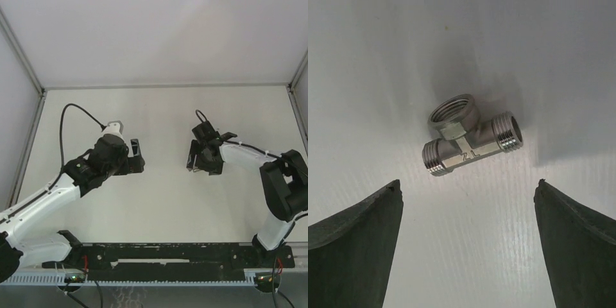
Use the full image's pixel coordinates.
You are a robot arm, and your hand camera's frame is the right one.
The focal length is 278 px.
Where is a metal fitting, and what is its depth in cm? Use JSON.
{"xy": [472, 136], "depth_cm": 13.7}
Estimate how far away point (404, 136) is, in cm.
16.3
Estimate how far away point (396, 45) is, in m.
0.14
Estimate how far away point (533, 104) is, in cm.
14.1
